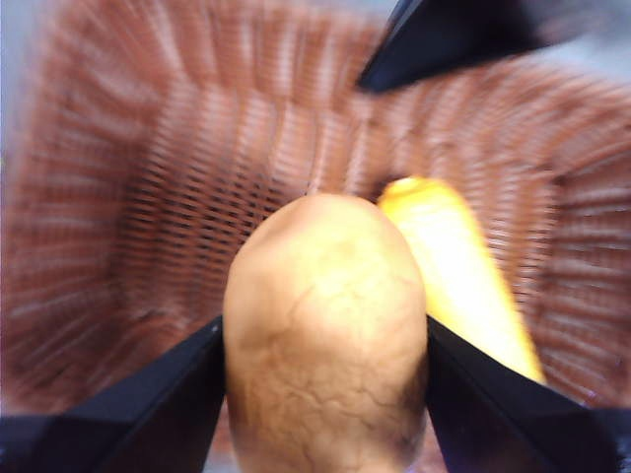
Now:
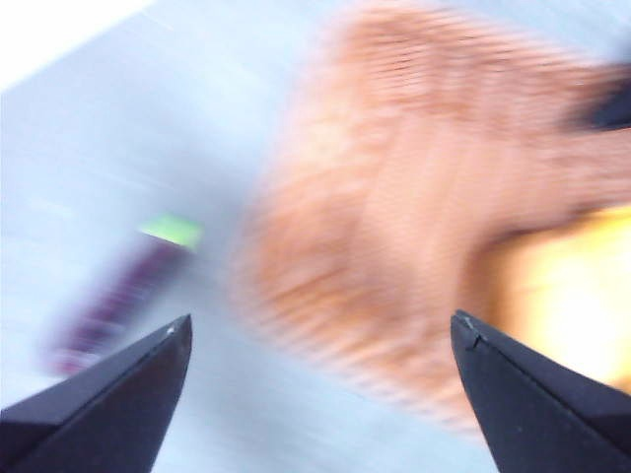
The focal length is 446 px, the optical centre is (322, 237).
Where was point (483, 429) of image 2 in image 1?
on the gripper
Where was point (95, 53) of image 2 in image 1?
out of view
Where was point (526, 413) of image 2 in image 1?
on the gripper
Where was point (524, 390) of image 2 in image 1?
on the gripper
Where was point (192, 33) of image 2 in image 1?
out of view
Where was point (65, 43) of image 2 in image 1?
out of view
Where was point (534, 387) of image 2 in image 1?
on the gripper
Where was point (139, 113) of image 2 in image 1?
out of view
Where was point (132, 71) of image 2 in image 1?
out of view
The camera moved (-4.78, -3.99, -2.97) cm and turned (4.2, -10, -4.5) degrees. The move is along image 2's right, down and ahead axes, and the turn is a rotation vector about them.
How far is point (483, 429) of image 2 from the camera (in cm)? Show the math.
Same point in image 1: it moves with the camera, so can't triangulate
Estimated depth ≈ 10.0 cm
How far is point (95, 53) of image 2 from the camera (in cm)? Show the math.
Same point in image 1: out of view, so can't triangulate
Estimated depth ≈ 54.1 cm
